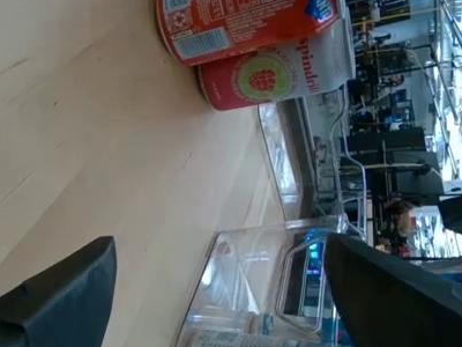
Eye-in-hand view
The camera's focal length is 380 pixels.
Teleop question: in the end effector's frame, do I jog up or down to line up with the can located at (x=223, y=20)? up
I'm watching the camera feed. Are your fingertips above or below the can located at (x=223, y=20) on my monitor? below
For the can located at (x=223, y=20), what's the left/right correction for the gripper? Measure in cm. 1.7 cm right
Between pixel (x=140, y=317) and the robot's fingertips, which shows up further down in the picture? pixel (x=140, y=317)
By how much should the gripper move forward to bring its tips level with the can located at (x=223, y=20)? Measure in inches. 6.9 in
